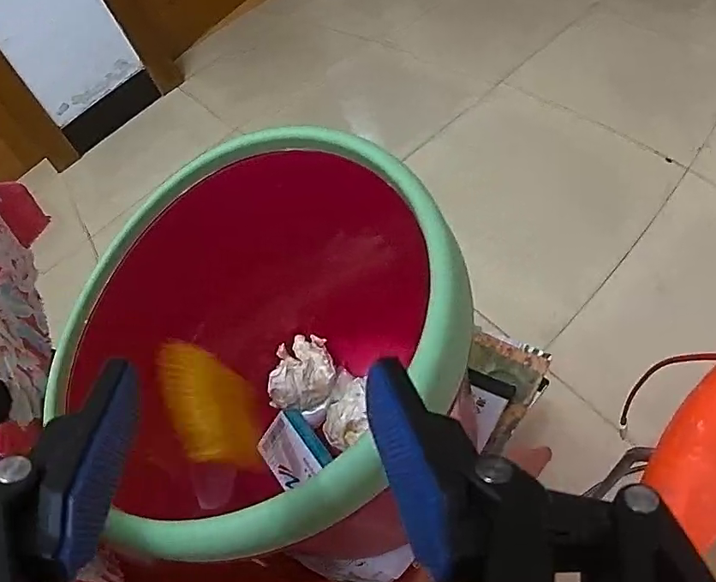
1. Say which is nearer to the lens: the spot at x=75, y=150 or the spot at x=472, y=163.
The spot at x=472, y=163.
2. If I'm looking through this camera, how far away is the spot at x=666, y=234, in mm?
791 millimeters.
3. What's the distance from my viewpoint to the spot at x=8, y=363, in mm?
267 millimeters.
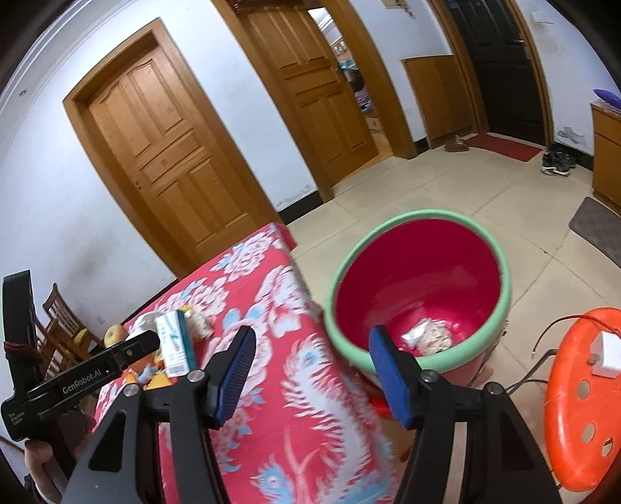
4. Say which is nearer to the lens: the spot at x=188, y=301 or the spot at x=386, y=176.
The spot at x=188, y=301.
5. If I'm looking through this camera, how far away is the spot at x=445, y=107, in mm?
1558 millimeters.
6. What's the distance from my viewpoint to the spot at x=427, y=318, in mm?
441 millimeters.
